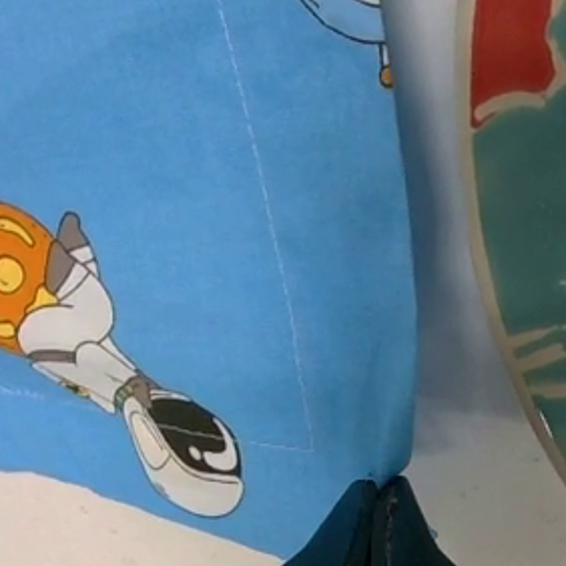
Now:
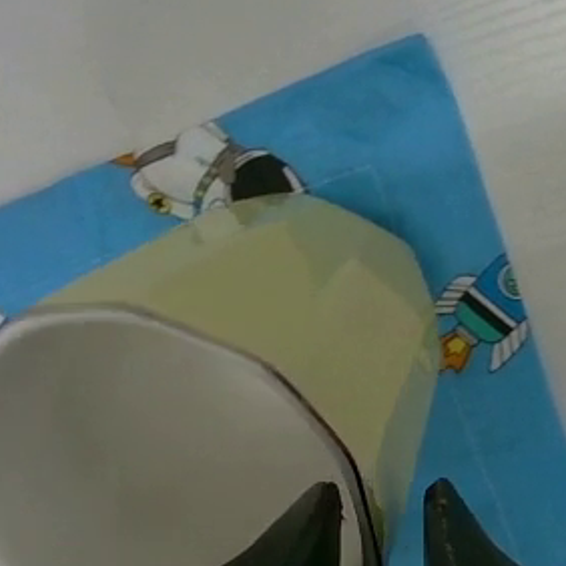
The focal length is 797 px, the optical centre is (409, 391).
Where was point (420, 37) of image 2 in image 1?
out of view
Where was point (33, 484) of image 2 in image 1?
out of view
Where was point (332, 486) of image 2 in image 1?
on the gripper
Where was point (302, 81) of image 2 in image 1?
out of view
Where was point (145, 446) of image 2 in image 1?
out of view
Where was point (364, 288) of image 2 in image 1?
out of view
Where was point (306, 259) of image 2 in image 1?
out of view
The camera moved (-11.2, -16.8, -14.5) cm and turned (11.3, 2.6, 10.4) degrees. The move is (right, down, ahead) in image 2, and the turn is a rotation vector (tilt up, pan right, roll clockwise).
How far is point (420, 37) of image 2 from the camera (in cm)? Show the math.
In image 1: out of view, so can't triangulate
Depth ≈ 20.9 cm
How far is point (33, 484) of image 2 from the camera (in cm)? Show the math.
In image 1: out of view, so can't triangulate
Depth ≈ 15.9 cm
